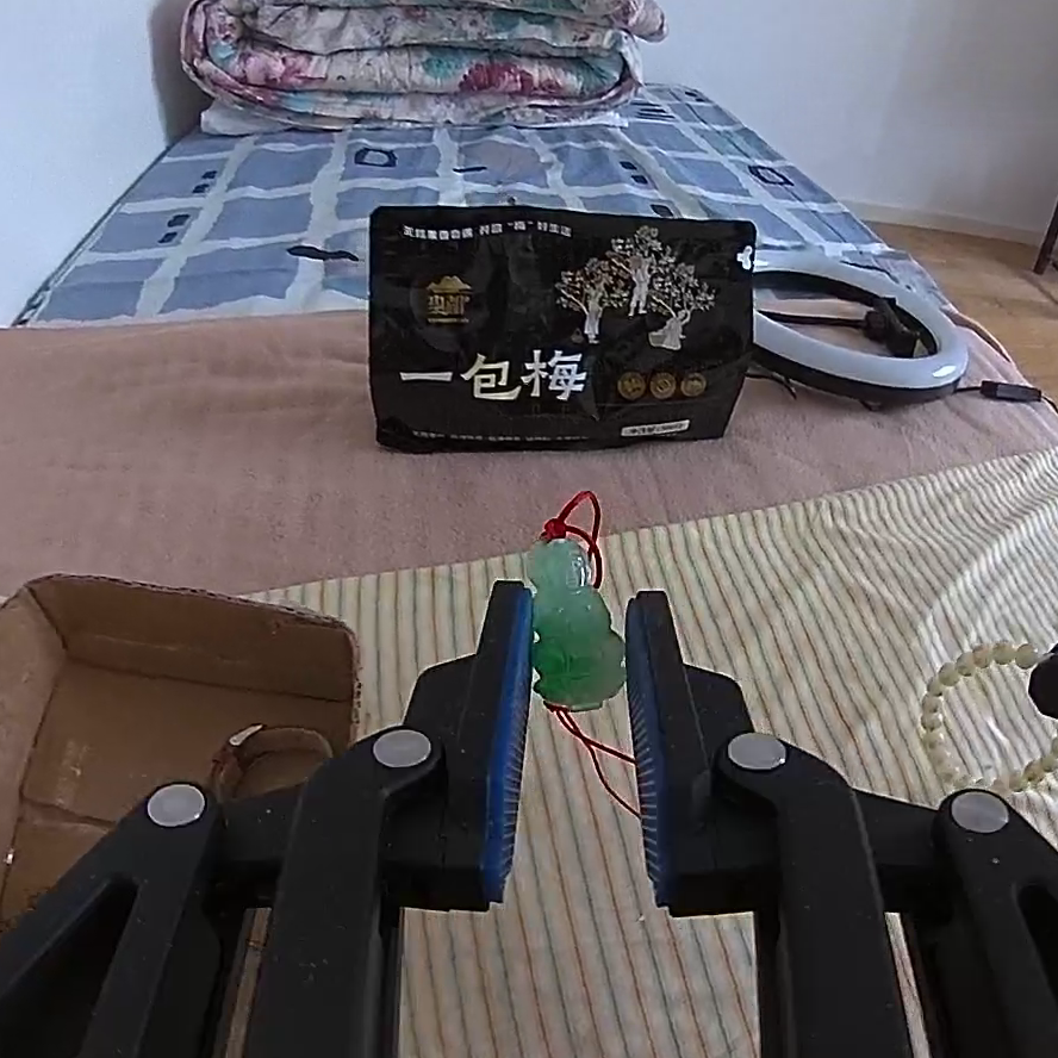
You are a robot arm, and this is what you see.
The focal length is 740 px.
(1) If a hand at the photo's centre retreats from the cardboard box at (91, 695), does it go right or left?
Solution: Right
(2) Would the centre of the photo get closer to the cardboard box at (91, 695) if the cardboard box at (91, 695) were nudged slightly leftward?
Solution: No
